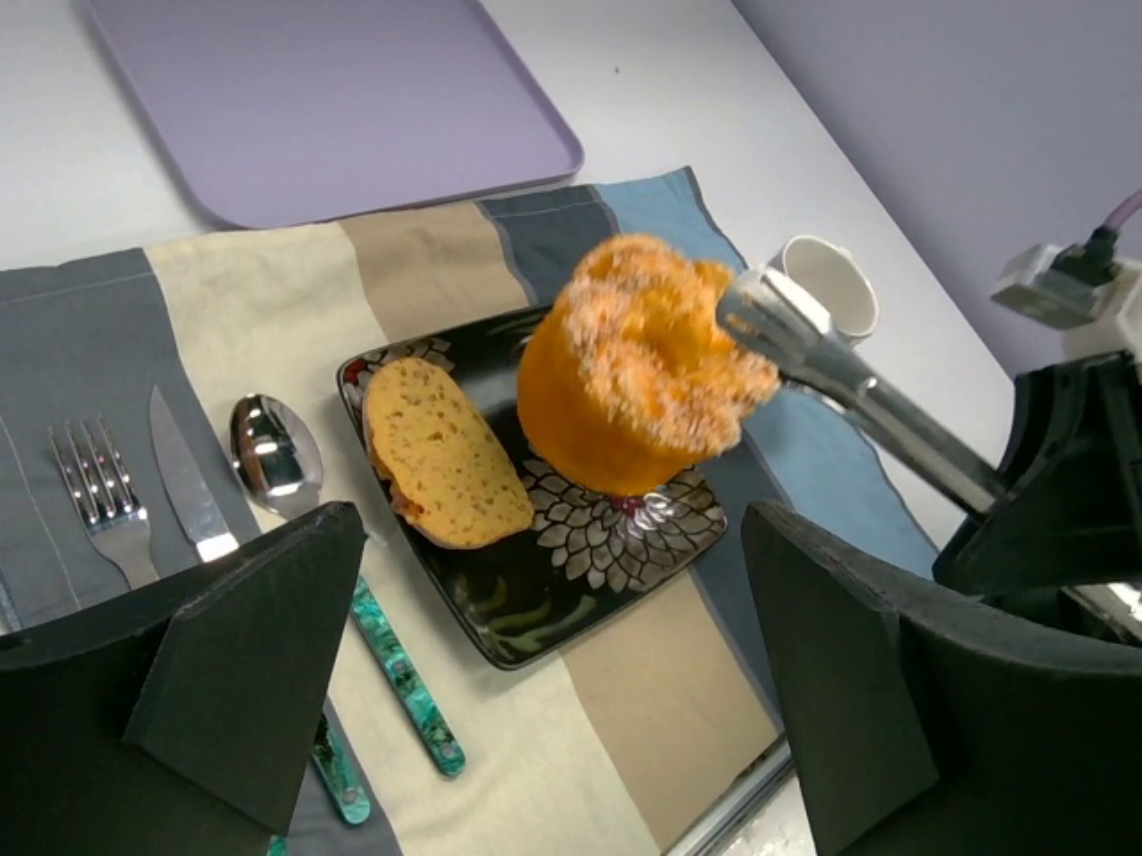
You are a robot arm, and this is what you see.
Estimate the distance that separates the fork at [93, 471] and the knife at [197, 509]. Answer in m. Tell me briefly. approx 0.047 meters
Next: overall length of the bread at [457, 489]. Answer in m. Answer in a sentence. It comes to about 0.108 meters.
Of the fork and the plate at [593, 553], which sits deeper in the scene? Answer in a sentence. It would be the plate.
